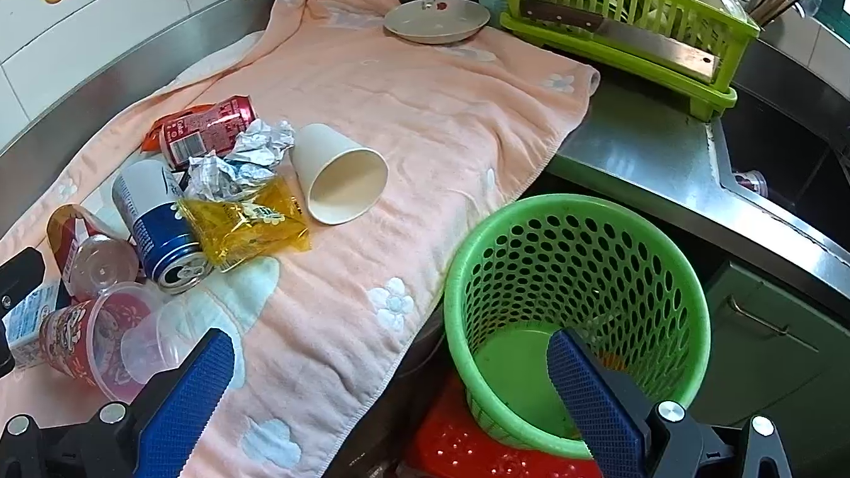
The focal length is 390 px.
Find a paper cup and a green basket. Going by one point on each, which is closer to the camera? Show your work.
Paper cup: at (344, 176), depth: about 34.7 cm
Green basket: at (553, 261), depth: about 44.0 cm
Depths: 34.7 < 44.0
Answer: paper cup
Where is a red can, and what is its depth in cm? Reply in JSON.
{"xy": [197, 133], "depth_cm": 37.1}
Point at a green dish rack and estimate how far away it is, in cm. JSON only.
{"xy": [638, 2], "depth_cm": 37.8}
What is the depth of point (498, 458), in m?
0.429
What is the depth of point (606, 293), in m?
0.424
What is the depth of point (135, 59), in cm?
46.5
